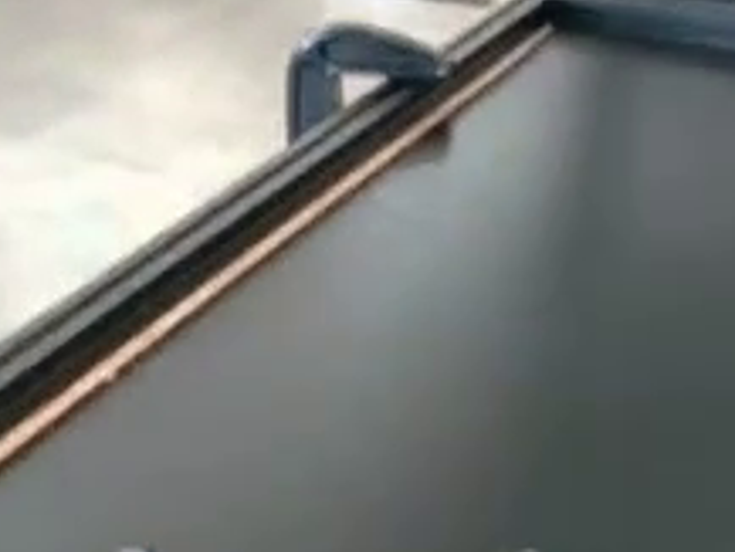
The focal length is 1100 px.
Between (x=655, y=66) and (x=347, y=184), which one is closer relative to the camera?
(x=347, y=184)

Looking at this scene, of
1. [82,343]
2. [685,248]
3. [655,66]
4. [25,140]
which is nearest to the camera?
[82,343]

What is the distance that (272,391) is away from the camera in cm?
37.7

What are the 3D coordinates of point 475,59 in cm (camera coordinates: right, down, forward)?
(5.3, -11.0, 59.2)

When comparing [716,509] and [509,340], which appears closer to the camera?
[716,509]

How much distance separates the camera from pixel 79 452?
35.0 centimetres

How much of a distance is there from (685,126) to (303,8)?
8.882ft

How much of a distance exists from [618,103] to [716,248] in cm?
13.9

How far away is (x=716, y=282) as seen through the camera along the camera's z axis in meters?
0.424

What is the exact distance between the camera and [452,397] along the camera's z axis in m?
0.371

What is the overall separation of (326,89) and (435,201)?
0.385 ft

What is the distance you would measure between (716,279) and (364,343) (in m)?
0.134

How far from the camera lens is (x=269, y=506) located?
32.7cm

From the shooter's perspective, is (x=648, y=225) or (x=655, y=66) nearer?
(x=648, y=225)

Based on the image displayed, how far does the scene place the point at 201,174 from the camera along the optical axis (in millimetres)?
2336

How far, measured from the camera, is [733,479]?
1.095 ft

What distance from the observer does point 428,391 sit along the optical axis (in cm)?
37.4

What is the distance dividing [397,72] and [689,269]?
0.186 metres

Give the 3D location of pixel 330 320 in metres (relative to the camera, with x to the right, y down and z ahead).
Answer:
(-0.015, 0.017, 0.413)

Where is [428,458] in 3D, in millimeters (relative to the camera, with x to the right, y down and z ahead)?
(18, 57, 344)

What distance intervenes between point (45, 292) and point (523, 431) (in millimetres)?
1731

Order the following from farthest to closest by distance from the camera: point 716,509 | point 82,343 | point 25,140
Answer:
1. point 25,140
2. point 82,343
3. point 716,509

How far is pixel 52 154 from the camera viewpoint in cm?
244.7
